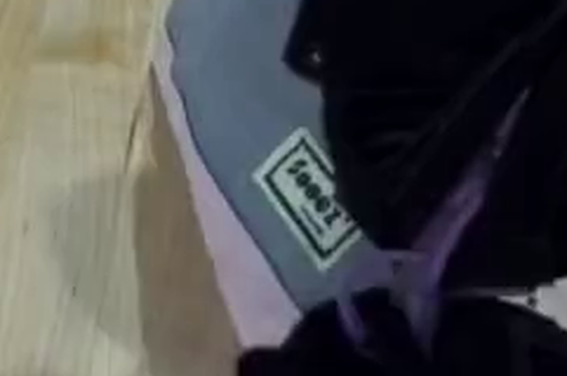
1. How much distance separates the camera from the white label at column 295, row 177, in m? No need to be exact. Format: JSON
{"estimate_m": 0.20}
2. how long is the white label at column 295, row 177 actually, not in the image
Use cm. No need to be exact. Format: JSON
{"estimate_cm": 3}
